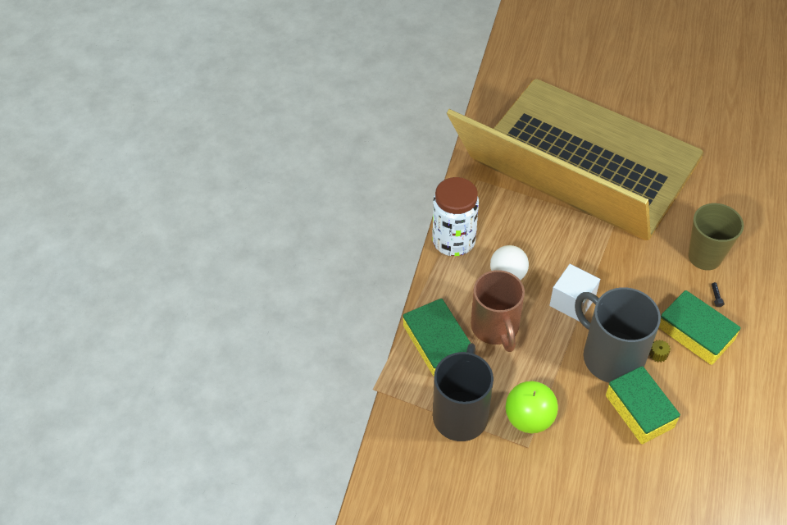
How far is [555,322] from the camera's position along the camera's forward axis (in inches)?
58.52

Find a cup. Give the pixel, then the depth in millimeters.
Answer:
(716, 228), 1537 millimeters

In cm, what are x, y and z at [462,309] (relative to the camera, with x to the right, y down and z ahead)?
(10.2, 6.9, 150.2)

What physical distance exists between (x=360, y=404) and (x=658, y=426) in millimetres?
874

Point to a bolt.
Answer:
(717, 296)

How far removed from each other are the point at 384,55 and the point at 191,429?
3.841 ft

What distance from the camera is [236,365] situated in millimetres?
2171

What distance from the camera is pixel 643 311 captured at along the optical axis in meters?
1.406

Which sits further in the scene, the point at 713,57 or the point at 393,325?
the point at 393,325

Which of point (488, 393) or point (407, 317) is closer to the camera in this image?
point (488, 393)

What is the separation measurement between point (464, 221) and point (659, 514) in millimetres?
485

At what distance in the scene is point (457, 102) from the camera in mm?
2622

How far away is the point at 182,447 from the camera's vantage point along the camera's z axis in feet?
6.756

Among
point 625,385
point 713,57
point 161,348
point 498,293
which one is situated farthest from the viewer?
point 161,348

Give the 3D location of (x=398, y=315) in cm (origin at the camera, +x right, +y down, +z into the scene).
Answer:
(1.0, 11.6, 224.0)

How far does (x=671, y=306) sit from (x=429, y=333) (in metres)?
0.350

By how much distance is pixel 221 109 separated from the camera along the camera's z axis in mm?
2619

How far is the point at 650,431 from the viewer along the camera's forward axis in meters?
1.346

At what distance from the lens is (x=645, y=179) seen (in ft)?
5.353
